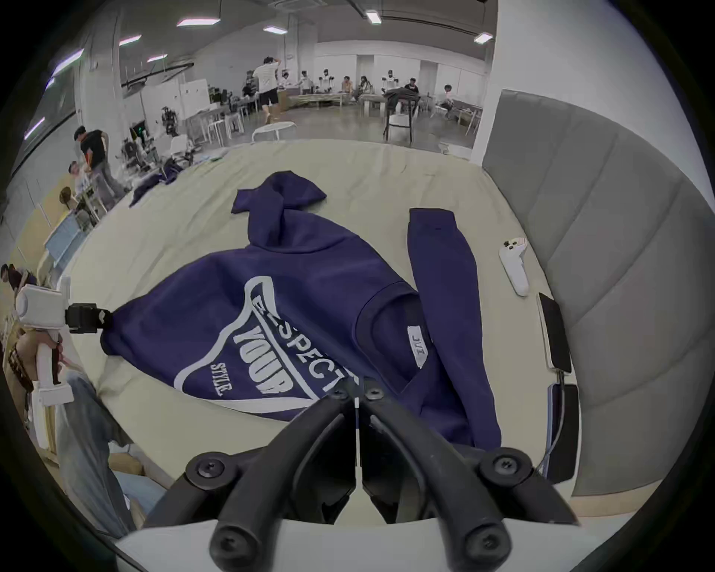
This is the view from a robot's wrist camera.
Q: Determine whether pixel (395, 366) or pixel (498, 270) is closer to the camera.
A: pixel (395, 366)
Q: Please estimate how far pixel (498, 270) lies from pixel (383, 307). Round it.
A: 0.25 m
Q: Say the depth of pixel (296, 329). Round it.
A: 0.25 m
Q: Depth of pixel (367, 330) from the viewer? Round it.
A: 0.25 m
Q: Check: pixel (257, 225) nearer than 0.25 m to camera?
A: no
